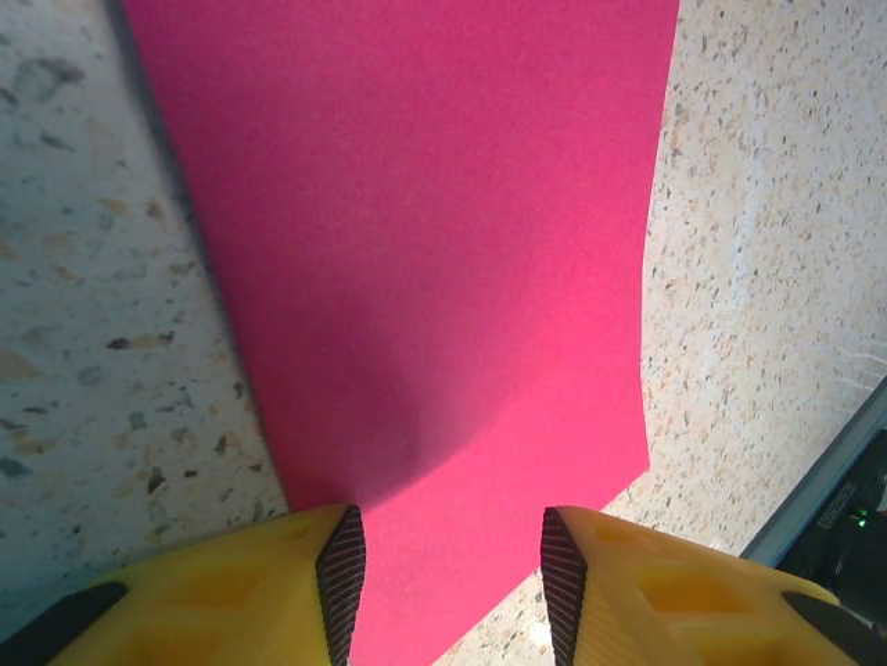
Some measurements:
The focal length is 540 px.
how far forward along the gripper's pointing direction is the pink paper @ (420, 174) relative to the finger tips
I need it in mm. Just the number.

16

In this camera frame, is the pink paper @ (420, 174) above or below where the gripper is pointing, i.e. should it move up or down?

up

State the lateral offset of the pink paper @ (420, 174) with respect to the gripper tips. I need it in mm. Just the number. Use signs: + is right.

-5

